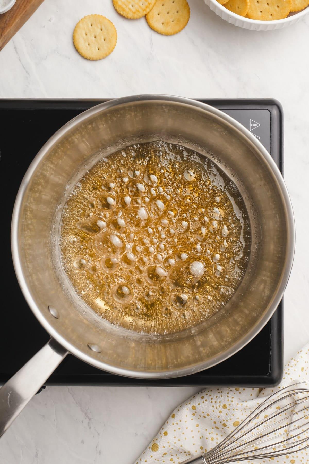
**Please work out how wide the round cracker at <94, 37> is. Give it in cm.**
4.7

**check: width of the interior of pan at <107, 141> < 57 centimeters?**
Yes

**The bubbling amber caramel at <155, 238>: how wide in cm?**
17.4

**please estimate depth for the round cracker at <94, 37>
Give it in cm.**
52.5

